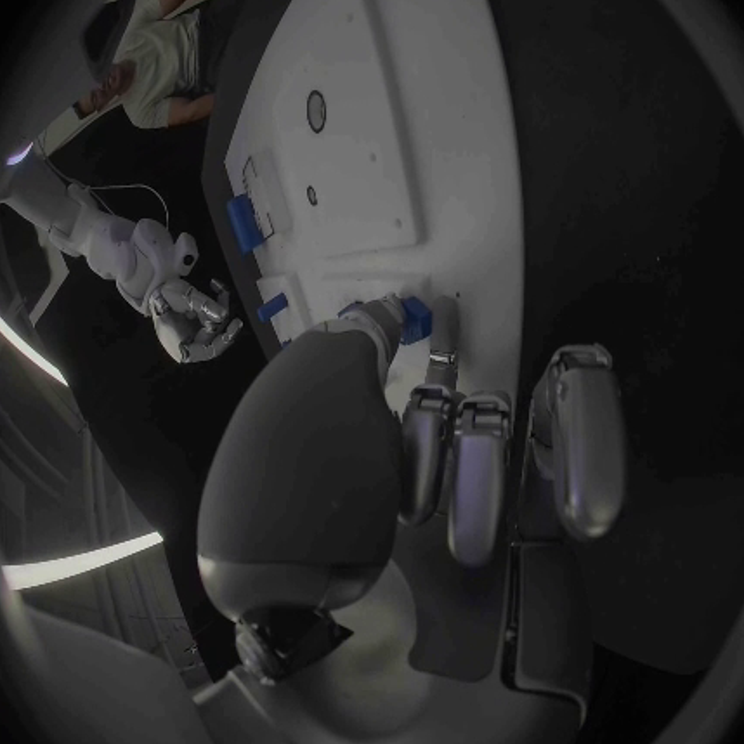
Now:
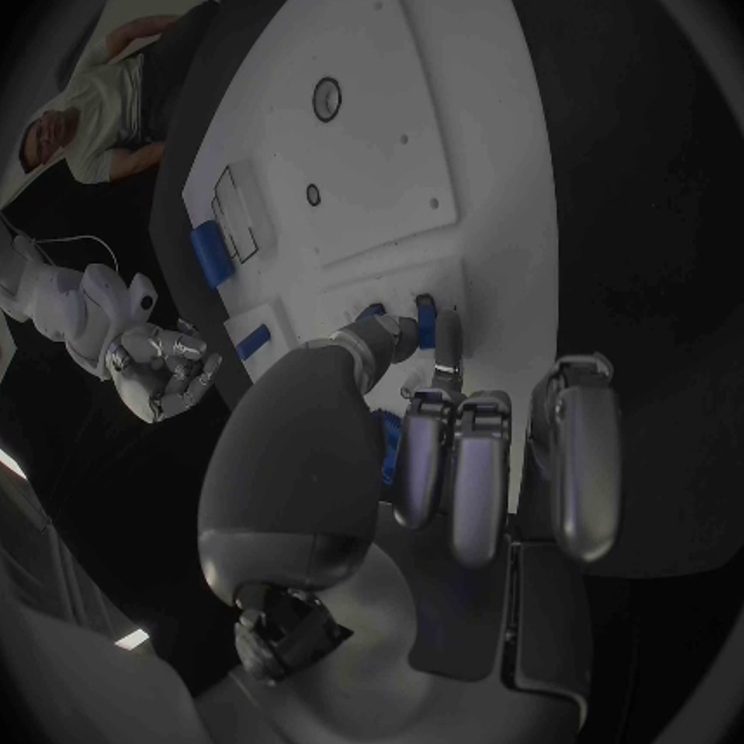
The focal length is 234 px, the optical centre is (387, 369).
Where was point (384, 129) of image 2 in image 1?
[358, 146]
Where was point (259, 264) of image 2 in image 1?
[281, 240]
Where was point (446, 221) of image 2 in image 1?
[408, 241]
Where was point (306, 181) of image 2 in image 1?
[306, 182]
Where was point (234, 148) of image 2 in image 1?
[260, 136]
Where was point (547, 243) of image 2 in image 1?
[509, 278]
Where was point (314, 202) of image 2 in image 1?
[313, 202]
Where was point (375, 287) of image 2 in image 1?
[357, 286]
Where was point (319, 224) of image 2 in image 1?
[318, 222]
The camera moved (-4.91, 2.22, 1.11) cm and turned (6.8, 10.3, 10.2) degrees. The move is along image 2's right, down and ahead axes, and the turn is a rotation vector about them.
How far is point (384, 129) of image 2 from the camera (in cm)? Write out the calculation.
Match in image 1: (358, 146)
Lens distortion: small
Without the rotation = (358, 146) rotated by (-6.8, -10.3, -10.2) degrees = (283, 196)
Disparity in x = 283 - 384 = -101 px
Pixels from centre = 283 - 387 = -104 px
Depth = (focal length * move right - pixels from centre * move ahead) / disparity = (234 * (-4.91) - (-104) * 1.11) / (-101) = (-1148.94 - (-115.44)) / (-101) = -1033.5 / (-101) = 10.2 cm
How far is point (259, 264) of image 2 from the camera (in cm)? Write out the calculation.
Match in image 1: (281, 240)
Lens distortion: too large to triangulate
Depth: about 21.1 cm
